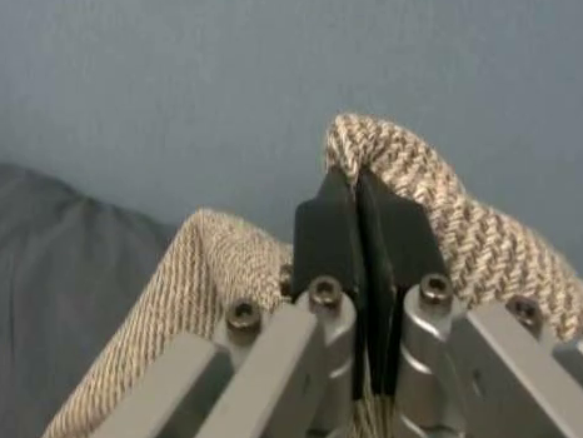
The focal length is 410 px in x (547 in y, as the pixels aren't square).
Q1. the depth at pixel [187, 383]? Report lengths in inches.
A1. 2.8 inches

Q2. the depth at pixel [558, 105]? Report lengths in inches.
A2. 14.3 inches

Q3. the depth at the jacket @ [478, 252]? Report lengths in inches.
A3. 5.1 inches

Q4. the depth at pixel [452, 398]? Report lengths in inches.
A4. 3.5 inches

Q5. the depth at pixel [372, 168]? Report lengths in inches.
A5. 5.5 inches

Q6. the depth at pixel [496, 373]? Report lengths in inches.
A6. 2.8 inches

